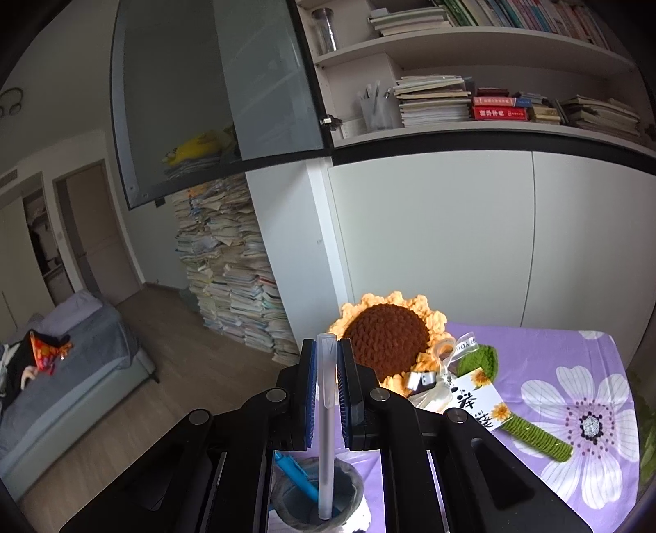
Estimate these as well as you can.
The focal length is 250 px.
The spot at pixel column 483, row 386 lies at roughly 25.7 centimetres from the camera.
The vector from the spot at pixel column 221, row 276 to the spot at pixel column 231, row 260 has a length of 19.1 centimetres.
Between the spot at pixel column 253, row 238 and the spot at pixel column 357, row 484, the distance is 89.7 centimetres.
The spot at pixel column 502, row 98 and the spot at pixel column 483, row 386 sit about 57.5 centimetres from each other.
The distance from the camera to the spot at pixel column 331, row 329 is 41.4 centimetres.
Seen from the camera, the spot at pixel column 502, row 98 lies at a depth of 34.2 centimetres.
